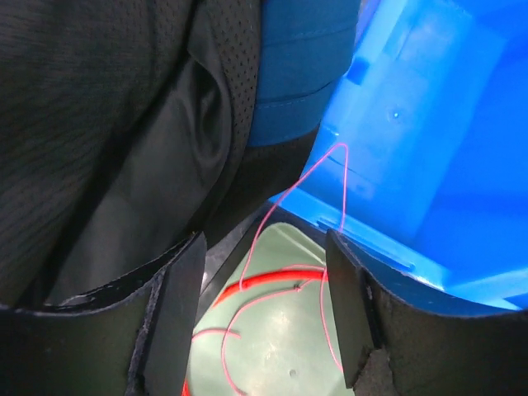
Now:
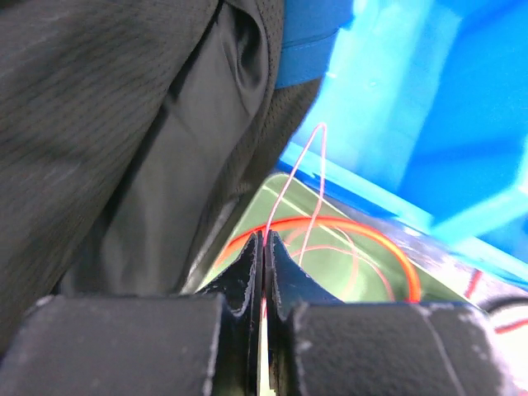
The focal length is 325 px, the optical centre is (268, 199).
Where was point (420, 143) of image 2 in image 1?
[443, 182]
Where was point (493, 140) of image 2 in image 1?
[526, 199]
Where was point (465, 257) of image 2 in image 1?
hidden
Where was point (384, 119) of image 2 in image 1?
[405, 154]
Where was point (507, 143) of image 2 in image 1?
out of view
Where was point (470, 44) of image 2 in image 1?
[512, 76]
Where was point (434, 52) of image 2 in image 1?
[469, 81]
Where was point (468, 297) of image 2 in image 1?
hidden
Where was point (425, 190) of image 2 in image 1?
[443, 240]
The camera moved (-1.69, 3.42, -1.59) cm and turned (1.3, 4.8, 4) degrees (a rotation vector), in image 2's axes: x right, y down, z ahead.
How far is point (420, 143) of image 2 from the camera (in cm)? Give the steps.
In image 1: (443, 182)
Lens distortion: small
Without the rotation = (443, 182) rotated by (-1.3, -4.8, -4) degrees = (408, 179)
Parallax in y = 179 - 143 = 36 px
Pixels from centre = 179 - 199 = -20 px
Depth = (focal length * move down - pixels from centre * move ahead) / parallax = (325 * 3.42 - (-20) * (-1.59)) / 36 = (1111.5 - 31.8) / 36 = 1079.7 / 36 = 30.0 cm
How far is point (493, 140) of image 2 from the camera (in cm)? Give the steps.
In image 1: (526, 199)
Lens distortion: small
Without the rotation = (526, 199) rotated by (-1.3, -4.8, -4) degrees = (484, 190)
Parallax in y = 190 - 140 = 50 px
Pixels from centre = 190 - 199 = -9 px
Depth = (focal length * move down - pixels from centre * move ahead) / parallax = (325 * 3.42 - (-9) * (-1.59)) / 50 = (1111.5 - 14.31) / 50 = 1097.19 / 50 = 21.9 cm
